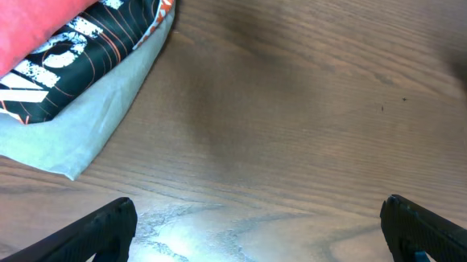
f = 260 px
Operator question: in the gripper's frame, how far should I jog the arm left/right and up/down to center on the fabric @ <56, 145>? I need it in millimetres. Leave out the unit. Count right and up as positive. -189, -58
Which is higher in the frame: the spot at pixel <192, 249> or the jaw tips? the jaw tips
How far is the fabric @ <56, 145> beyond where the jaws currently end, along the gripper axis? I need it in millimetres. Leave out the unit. 134
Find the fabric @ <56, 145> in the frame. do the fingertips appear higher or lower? lower
